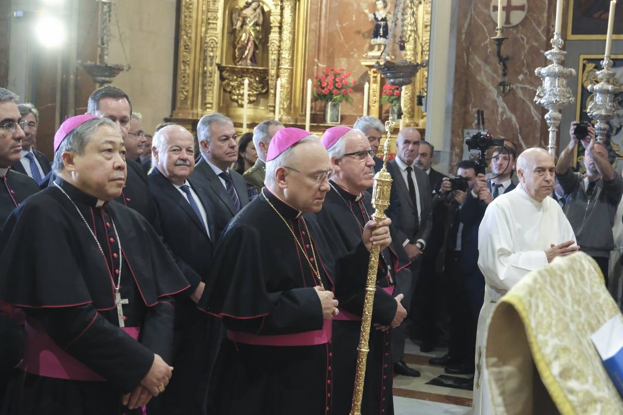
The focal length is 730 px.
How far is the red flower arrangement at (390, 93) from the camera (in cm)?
1067.2
